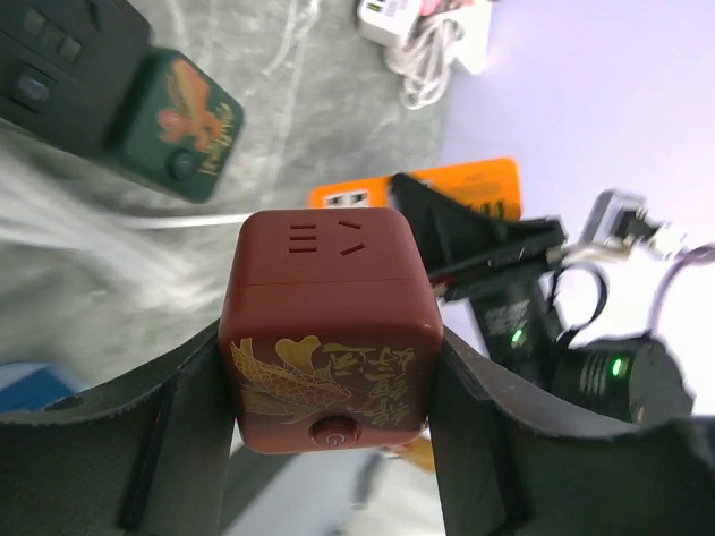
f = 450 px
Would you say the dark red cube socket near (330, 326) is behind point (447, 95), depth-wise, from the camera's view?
no

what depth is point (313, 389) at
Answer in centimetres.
It's 11.1 centimetres away.

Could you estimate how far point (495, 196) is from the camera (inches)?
12.8 inches, roughly.

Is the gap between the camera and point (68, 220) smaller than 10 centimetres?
no

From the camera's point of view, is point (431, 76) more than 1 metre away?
no

